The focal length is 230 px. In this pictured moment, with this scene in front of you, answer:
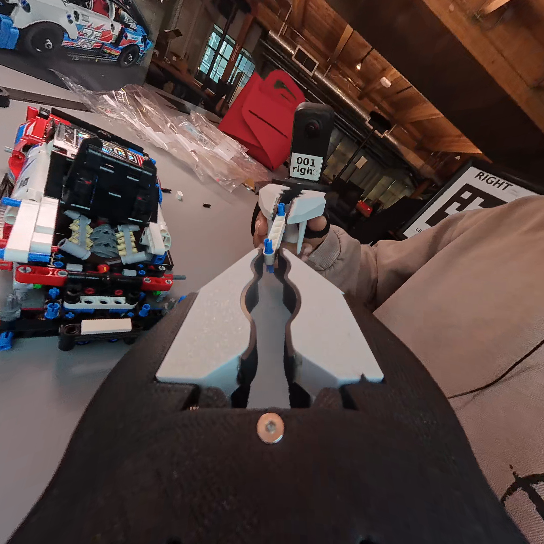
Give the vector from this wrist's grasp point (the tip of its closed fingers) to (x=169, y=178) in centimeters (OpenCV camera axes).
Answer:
(-18.6, -15.4, 25.9)

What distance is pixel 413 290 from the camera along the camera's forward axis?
31.5 cm

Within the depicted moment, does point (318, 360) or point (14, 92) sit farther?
point (14, 92)

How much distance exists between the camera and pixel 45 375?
12.4cm

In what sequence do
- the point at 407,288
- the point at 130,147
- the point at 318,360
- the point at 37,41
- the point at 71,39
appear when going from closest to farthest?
the point at 318,360 → the point at 130,147 → the point at 407,288 → the point at 37,41 → the point at 71,39

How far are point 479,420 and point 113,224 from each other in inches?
13.76

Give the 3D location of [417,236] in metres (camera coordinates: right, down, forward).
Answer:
(0.253, -0.061, 0.396)

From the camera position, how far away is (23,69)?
1.265 ft

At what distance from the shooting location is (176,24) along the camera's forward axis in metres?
3.99

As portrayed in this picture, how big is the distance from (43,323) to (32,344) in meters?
0.01

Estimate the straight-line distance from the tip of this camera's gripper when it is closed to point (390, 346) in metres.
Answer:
0.10

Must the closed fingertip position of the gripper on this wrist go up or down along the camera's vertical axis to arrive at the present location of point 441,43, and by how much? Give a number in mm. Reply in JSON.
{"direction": "up", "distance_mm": 2881}

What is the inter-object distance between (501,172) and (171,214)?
0.87 m

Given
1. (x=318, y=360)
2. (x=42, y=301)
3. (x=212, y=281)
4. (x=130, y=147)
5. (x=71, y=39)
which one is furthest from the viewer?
(x=71, y=39)

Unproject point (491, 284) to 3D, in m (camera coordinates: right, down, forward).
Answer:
(0.235, 0.014, 0.245)

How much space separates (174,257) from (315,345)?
227mm

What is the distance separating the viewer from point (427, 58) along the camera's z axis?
311.5 cm

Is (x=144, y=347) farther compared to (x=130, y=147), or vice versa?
(x=130, y=147)

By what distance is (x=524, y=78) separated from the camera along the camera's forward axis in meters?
2.89

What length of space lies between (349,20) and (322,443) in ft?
16.24

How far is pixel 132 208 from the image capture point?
0.18m

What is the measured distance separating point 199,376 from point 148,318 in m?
0.12

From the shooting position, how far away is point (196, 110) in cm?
112.1

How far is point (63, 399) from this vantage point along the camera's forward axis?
12.1 centimetres

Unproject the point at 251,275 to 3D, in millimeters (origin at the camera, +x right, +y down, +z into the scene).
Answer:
(-9, 2, 106)

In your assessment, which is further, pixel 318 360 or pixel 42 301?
pixel 42 301

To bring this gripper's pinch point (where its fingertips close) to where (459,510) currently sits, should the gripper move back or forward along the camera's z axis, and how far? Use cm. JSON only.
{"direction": "back", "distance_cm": 11.3}
